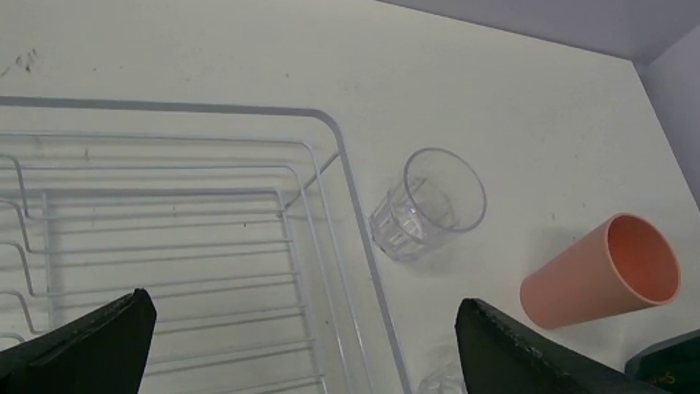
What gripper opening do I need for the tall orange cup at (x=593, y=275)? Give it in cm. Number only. 7.9
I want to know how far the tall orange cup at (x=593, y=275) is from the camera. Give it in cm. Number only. 47.2
